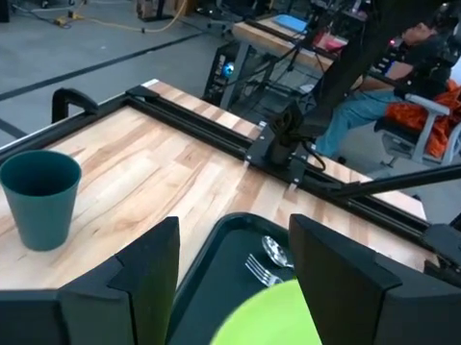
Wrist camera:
- Where would the cup land, top or bottom, once the image is given a quarter-turn clockwise?
= top
- Pulling the cup toward the side edge of the photo it's farthest from: right or left?
= right
